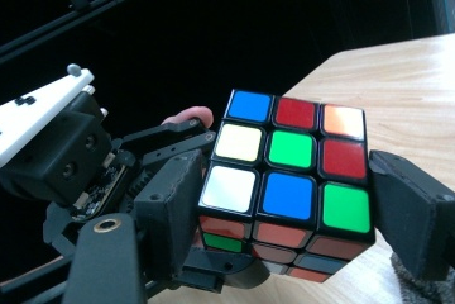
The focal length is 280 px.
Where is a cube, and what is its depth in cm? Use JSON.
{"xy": [288, 165], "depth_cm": 9.1}
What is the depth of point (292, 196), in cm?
9.7
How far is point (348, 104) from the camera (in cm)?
43.4
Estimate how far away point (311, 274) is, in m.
0.12
